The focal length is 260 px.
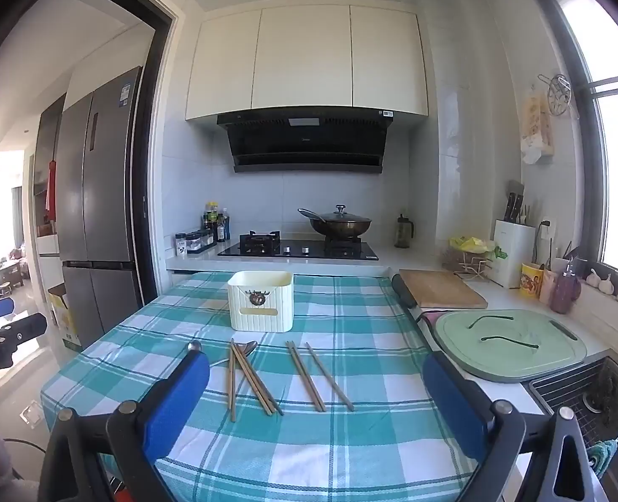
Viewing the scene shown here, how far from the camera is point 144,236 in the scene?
1.04 meters

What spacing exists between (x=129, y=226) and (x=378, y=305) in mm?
1172

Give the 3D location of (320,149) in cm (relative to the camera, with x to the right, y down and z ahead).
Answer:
(6.2, -57.8, 139.6)

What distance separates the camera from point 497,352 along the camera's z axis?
0.37 metres

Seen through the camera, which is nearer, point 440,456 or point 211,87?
point 440,456

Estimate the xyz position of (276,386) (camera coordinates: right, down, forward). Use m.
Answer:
(-0.062, 0.250, 0.433)

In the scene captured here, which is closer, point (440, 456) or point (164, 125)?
point (440, 456)

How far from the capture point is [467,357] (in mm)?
375

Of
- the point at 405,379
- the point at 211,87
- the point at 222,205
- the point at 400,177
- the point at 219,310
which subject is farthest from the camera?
the point at 222,205

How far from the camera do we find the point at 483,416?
5.6cm

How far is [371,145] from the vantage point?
1348 millimetres

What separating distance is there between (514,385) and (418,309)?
0.36m

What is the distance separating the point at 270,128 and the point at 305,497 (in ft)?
4.92

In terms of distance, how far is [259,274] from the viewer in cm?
72.8

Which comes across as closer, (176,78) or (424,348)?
(424,348)

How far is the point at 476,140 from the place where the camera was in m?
0.95

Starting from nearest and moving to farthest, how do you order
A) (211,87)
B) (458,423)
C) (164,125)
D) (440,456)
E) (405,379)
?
(458,423) < (440,456) < (405,379) < (164,125) < (211,87)

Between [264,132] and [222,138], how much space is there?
41.2 cm

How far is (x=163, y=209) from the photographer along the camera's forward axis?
1103 millimetres

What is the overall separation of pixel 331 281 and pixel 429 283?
1.305 ft

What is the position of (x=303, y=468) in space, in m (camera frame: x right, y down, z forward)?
(-0.010, 0.284, 0.253)

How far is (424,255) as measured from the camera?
123.1 cm

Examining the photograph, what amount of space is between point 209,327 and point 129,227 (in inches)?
31.78
